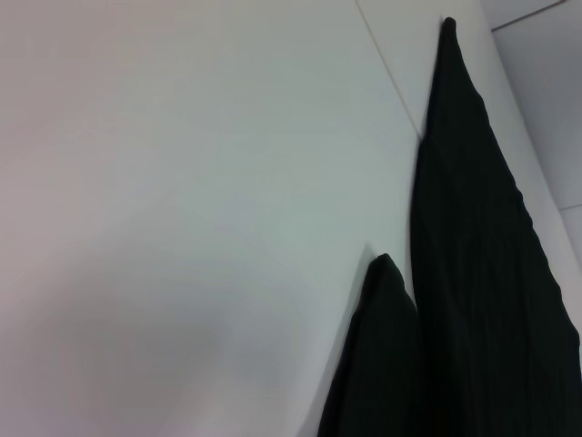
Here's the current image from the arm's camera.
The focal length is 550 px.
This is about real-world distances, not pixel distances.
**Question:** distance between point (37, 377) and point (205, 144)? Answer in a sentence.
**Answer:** The 3D distance between point (37, 377) and point (205, 144) comes to 10.0 centimeters.

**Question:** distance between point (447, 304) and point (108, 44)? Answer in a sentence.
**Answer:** The 3D distance between point (447, 304) and point (108, 44) comes to 24.4 centimeters.

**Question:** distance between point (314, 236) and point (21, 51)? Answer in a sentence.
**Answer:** The 3D distance between point (314, 236) and point (21, 51) comes to 14.2 centimeters.

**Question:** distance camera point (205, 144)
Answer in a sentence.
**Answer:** From where the picture was taken, point (205, 144) is about 19.8 centimeters away.

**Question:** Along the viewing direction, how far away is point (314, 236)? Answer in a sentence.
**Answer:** The camera sees point (314, 236) at a depth of 24.8 centimeters.

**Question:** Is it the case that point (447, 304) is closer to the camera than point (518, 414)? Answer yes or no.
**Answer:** yes

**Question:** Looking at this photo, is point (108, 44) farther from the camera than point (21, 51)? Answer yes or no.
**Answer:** yes

